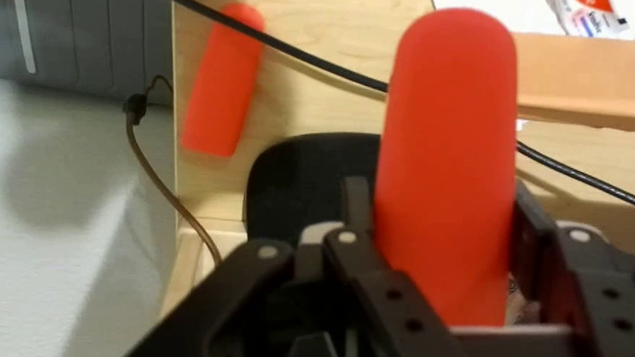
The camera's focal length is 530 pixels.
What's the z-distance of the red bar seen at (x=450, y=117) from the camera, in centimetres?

about 14.5 cm

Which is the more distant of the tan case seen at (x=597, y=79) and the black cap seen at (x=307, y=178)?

the black cap

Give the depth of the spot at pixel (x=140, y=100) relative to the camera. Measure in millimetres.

about 612 mm

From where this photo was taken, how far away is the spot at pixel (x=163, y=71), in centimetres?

about 97.9 cm

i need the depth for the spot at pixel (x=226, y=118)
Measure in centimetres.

about 38.6 cm

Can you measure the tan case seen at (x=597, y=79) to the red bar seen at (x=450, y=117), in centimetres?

about 25.1 cm

